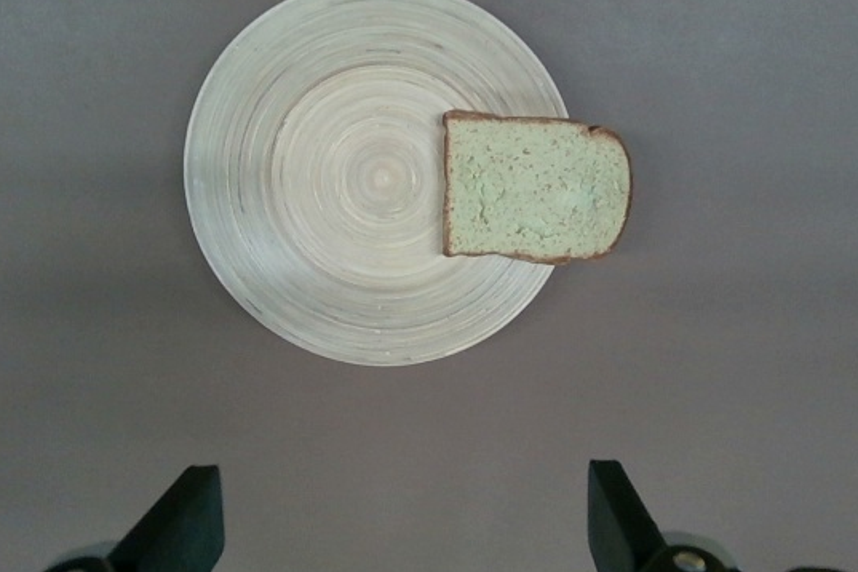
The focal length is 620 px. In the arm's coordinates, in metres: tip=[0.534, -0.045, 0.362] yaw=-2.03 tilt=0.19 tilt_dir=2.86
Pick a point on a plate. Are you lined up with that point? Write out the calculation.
Plate: pixel (312, 154)
Where the gripper would land: (419, 196)
Error right in the picture ≈ -0.084 m
Error up in the picture ≈ 0.037 m
Picture right, in the arm's axes = (cos(yaw), sin(yaw)) = (cos(-2.03), sin(-2.03)) = (-0.443, -0.896)
Picture up, in the arm's axes = (-sin(yaw), cos(yaw)) = (0.896, -0.443)
Move = error right × picture right + error up × picture up = -0.084 × (-0.443, -0.896) + 0.037 × (0.896, -0.443) = (0.070, 0.059) m
Goal = tip + move = (0.534, -0.045) + (0.070, 0.059) = (0.604, 0.014) m
Distance to move = √(0.070² + 0.059²) = 0.092 m
Lined up (within 0.02 m)? 0.092 ≥ 0.02, so no
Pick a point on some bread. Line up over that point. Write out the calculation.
Bread: pixel (536, 186)
Where the gripper would land: (419, 196)
Error right in the picture ≈ 0.089 m
Error up in the picture ≈ 0.014 m
Picture right, in the arm's axes = (cos(yaw), sin(yaw)) = (cos(-2.03), sin(-2.03)) = (-0.443, -0.896)
Picture up, in the arm's axes = (-sin(yaw), cos(yaw)) = (0.896, -0.443)
Move = error right × picture right + error up × picture up = 0.089 × (-0.443, -0.896) + 0.014 × (0.896, -0.443) = (-0.027, -0.086) m
Goal = tip + move = (0.534, -0.045) + (-0.027, -0.086) = (0.507, -0.131) m
Distance to move = √((-0.027)² + (-0.086)²) = 0.090 m
Already lined up (within 0.02 m)? 0.090 ≥ 0.02, so no
